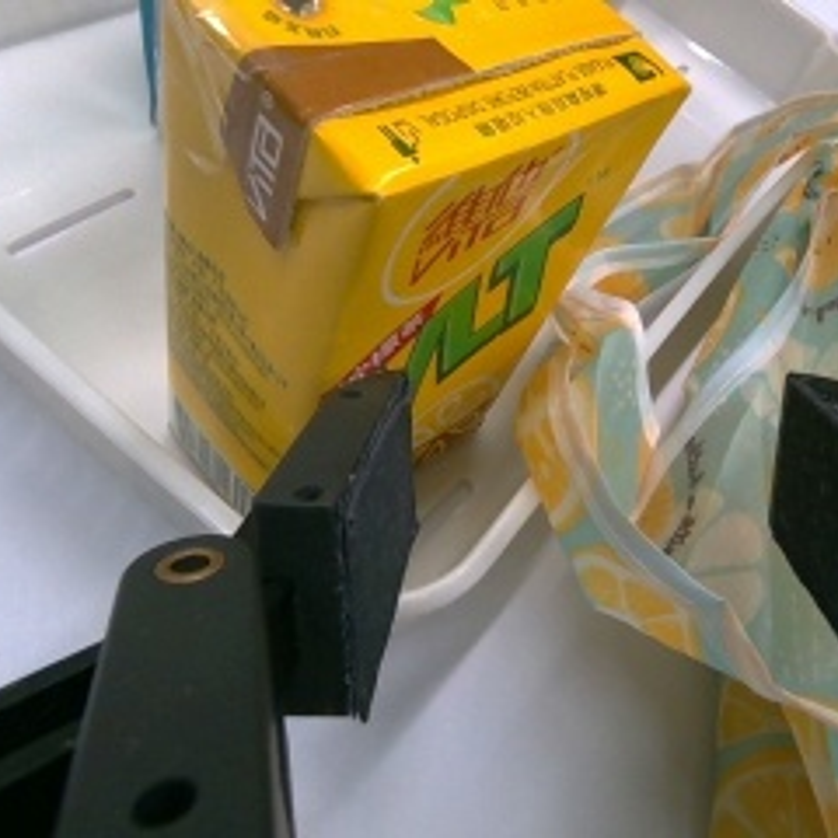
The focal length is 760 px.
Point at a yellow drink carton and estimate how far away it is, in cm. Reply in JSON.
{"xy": [378, 228], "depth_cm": 8.7}
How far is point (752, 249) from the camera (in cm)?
21.4
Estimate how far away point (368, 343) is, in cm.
11.1
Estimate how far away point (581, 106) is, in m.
0.10
